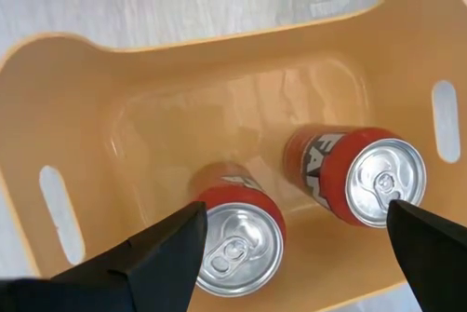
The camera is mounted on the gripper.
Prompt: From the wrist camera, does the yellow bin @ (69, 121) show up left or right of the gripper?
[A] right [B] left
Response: [B]

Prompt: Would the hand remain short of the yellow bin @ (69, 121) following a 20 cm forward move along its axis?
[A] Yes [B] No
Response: [B]

